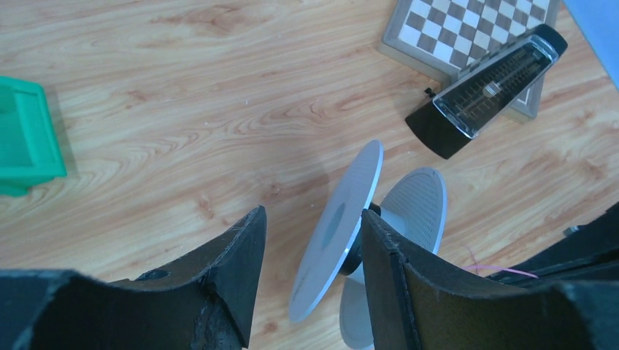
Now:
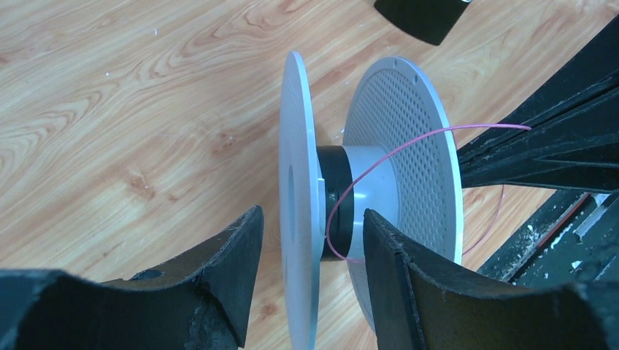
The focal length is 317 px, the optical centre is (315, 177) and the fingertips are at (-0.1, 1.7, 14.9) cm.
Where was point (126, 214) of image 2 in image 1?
[190, 225]
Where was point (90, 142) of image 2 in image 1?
[180, 167]
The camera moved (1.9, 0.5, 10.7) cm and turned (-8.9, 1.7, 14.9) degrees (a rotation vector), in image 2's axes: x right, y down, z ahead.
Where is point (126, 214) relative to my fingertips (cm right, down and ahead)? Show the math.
Match in image 1: (190, 225)
Lens distortion: small
Without the rotation = (190, 225) rotated by (8.9, -1.7, -14.9) degrees = (192, 208)
Shift in x = 192 - 126 = 66 px
Pixels from centre = 192 - 315 = -123 px
Depth = (focal length * move right - pixels from centre * move ahead) / shift = (317 * 1.9 - (-123) * 10.7) / 66 = (602.3 - (-1316.1)) / 66 = 1918.4 / 66 = 29.1 cm
Right of the camera: about -17.5 cm
Down from the camera: about 3.4 cm
Offset = (right, down, depth) - fingertips = (-17.5, 3.4, 29.1) - (-0.1, 1.7, 14.9) = (-17.4, 1.7, 14.2) cm
Between the fingers? no
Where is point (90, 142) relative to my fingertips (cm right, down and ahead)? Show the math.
Match in image 1: (180, 167)
Lens distortion: small
Without the rotation = (180, 167) rotated by (8.9, -1.7, -14.9) degrees = (163, 155)
Shift in x = 163 - 90 = 73 px
Pixels from centre = 163 - 315 = -152 px
Depth = (focal length * move right - pixels from centre * move ahead) / shift = (317 * 1.9 - (-152) * 10.7) / 73 = (602.3 - (-1626.4)) / 73 = 2228.7 / 73 = 30.5 cm
Right of the camera: about -22.0 cm
Down from the camera: about -3.5 cm
Offset = (right, down, depth) - fingertips = (-22.0, -3.5, 30.5) - (-0.1, 1.7, 14.9) = (-21.9, -5.2, 15.6) cm
Between the fingers? no
